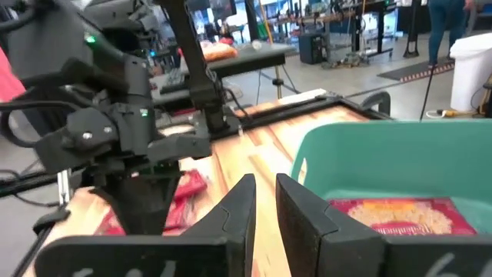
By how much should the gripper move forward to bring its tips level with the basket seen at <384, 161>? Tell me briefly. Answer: Around 9.2 inches to go.
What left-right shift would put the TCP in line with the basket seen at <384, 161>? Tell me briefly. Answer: About 7.7 inches right, I think.
